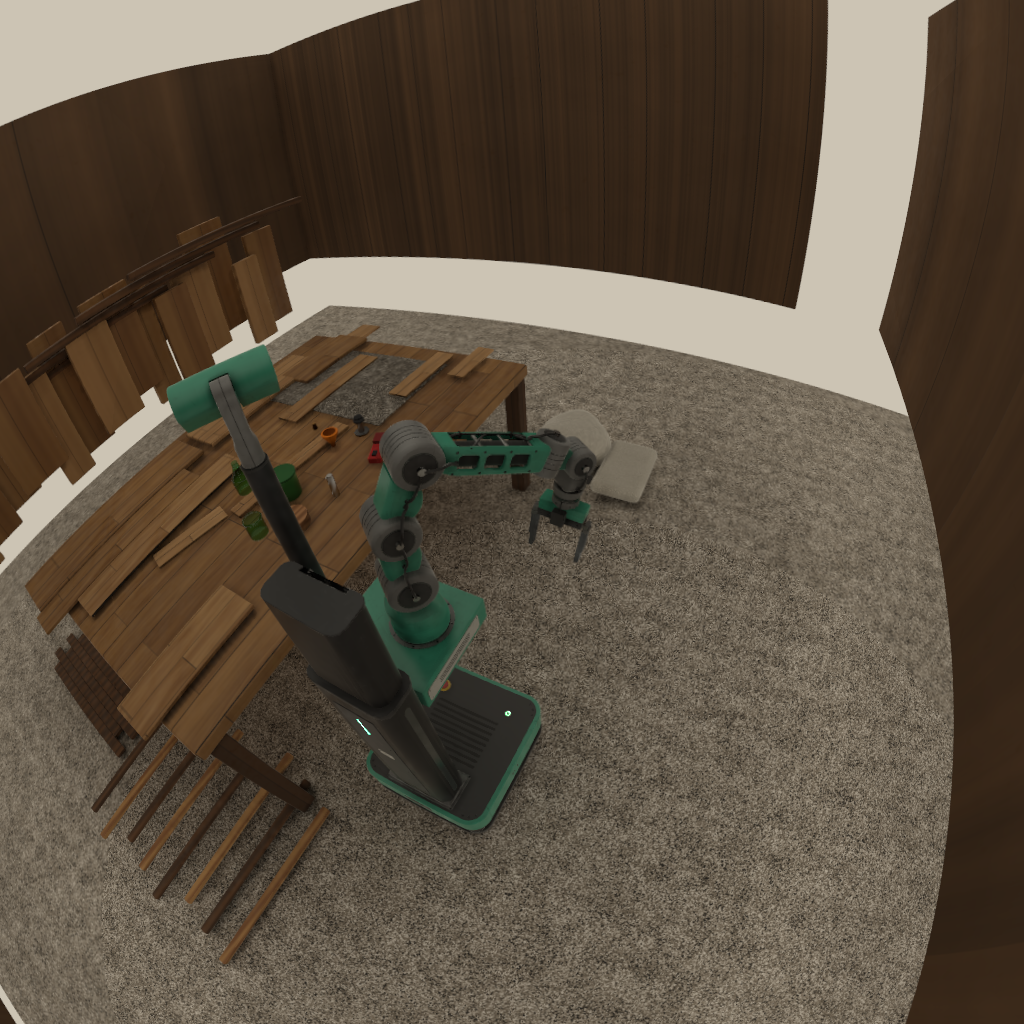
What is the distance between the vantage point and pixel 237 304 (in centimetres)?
268.9

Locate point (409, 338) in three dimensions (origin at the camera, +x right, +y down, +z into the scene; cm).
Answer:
(-93.2, -157.8, 442.4)

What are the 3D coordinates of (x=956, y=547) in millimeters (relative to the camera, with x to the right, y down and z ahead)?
(1263, 101, 1070)

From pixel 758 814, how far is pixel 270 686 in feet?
6.888

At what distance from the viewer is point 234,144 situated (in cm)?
264.2

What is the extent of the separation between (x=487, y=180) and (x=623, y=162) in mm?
873

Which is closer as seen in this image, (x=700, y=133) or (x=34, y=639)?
(x=700, y=133)

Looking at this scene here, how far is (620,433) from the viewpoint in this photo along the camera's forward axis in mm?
3183

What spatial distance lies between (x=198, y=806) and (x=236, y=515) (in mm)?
1256

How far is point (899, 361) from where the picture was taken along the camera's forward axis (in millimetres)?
1864

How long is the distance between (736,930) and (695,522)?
195.6 cm

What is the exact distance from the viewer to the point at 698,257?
8.227 feet

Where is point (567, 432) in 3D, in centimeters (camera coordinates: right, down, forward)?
(31.4, -44.9, 286.4)

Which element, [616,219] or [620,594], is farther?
[616,219]

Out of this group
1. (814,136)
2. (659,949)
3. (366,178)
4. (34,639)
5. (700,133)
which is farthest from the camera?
(366,178)

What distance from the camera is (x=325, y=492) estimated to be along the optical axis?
181.3 centimetres

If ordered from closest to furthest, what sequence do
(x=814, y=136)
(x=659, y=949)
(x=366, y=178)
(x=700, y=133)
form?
(x=659, y=949) < (x=814, y=136) < (x=700, y=133) < (x=366, y=178)

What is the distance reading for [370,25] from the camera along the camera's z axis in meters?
2.138

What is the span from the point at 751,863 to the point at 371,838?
1.387 m

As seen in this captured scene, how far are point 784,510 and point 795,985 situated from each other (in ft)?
7.694

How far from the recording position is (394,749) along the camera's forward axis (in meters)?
1.102

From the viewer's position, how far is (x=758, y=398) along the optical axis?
134.68 inches
